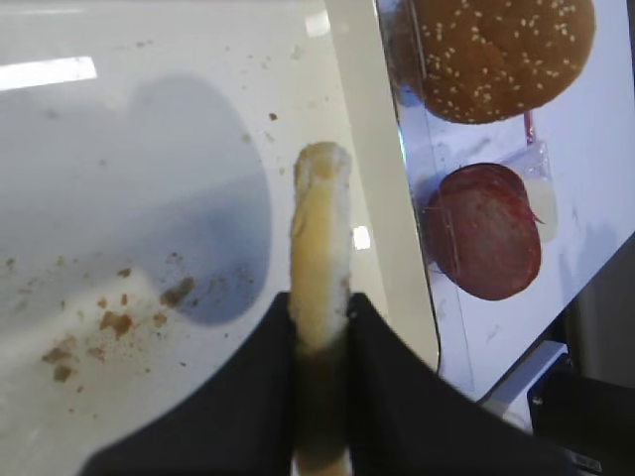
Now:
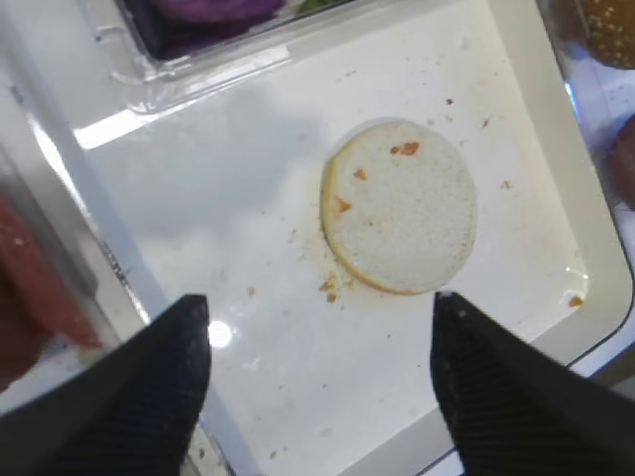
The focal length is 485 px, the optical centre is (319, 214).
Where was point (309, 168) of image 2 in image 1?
[55, 165]
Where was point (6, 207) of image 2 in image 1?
out of view
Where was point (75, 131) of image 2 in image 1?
out of view
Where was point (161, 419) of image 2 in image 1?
on the gripper
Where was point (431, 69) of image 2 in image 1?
[254, 72]
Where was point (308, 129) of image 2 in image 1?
[62, 106]
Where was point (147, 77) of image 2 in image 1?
out of view
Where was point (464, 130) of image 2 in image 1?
[286, 156]
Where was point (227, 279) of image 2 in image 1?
out of view
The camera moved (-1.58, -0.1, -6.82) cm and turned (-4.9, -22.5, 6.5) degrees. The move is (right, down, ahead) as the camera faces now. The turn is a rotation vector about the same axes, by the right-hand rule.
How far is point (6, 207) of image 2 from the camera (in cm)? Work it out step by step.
Same point in image 1: out of view, so can't triangulate
Depth by eye ≈ 15.4 cm
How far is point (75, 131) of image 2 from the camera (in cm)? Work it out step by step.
Same point in image 1: out of view, so can't triangulate
Depth by eye ≈ 21.5 cm
